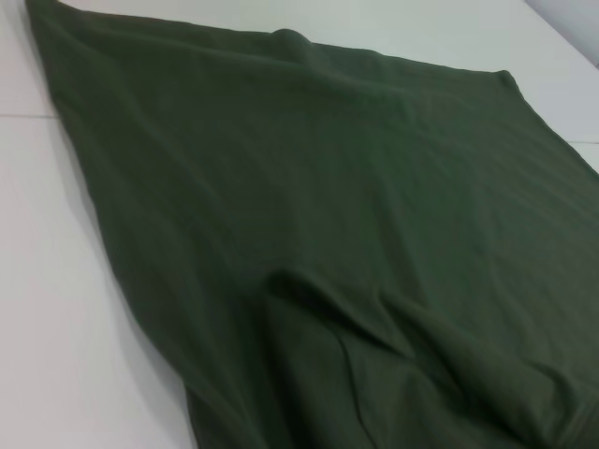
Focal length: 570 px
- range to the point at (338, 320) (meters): 0.301
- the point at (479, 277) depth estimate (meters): 0.375
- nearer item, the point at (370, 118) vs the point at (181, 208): point at (181, 208)
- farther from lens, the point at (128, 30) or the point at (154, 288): point at (128, 30)
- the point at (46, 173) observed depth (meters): 0.298
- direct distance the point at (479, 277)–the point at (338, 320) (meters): 0.124
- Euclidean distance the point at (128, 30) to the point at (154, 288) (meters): 0.217
